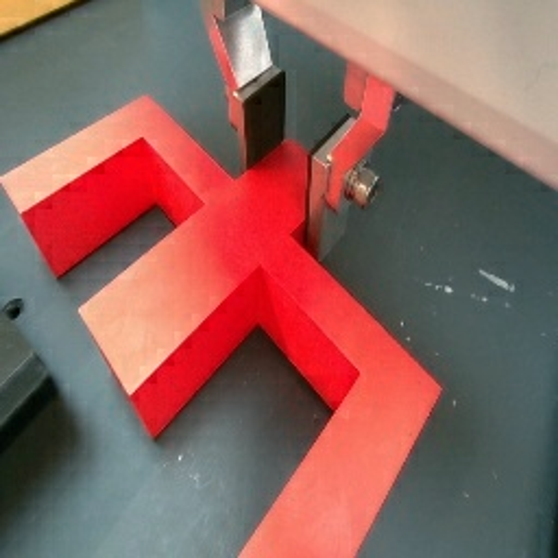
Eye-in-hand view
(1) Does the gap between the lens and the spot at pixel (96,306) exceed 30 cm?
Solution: No.
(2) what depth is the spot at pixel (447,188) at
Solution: 20.1 cm.
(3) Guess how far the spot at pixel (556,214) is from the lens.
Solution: 19.8 cm.
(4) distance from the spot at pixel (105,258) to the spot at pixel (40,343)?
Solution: 3.9 cm.
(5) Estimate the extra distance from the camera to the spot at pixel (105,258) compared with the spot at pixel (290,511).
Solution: 7.0 cm.
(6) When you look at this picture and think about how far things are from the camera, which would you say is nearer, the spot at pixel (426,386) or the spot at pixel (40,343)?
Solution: The spot at pixel (426,386).
